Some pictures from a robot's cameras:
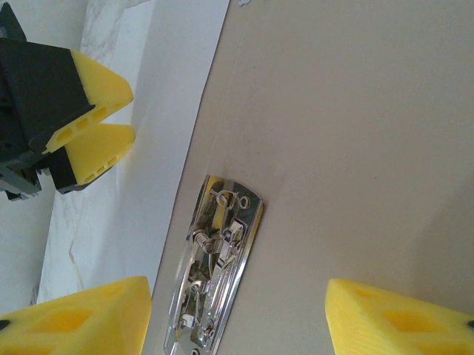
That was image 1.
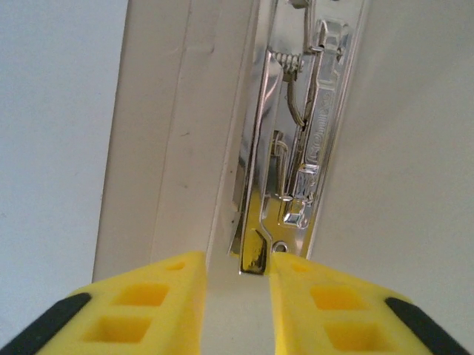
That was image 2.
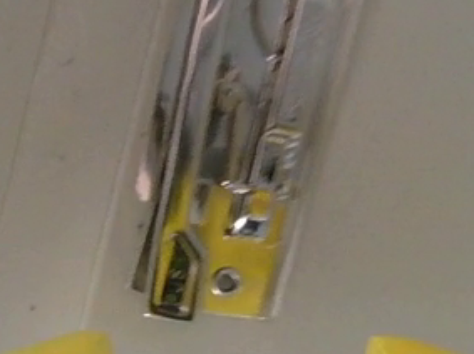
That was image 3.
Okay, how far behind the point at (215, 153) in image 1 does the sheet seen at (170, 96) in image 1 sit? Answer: The sheet seen at (170, 96) in image 1 is 4.9 centimetres farther back.
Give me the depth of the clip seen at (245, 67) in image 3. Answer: That's 12.5 centimetres.
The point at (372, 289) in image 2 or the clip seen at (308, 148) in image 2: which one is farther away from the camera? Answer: The farther one is the clip seen at (308, 148) in image 2.
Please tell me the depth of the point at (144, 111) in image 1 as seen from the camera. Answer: That's 24.2 centimetres.
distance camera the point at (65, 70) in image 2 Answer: About 9.1 centimetres.
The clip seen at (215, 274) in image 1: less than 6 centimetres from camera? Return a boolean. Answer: False
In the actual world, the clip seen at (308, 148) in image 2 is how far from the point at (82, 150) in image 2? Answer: About 7.5 centimetres.
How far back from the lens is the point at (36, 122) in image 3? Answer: Estimated at 12.2 centimetres.
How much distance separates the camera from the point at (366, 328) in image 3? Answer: I'd say 13.5 centimetres.
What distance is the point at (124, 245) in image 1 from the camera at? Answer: 24.7 centimetres from the camera.
